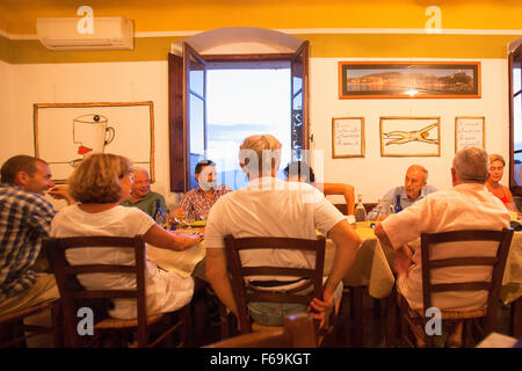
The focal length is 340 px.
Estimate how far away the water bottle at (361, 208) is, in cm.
244.6
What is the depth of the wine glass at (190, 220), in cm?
238.0
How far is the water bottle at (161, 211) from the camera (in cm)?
242.1
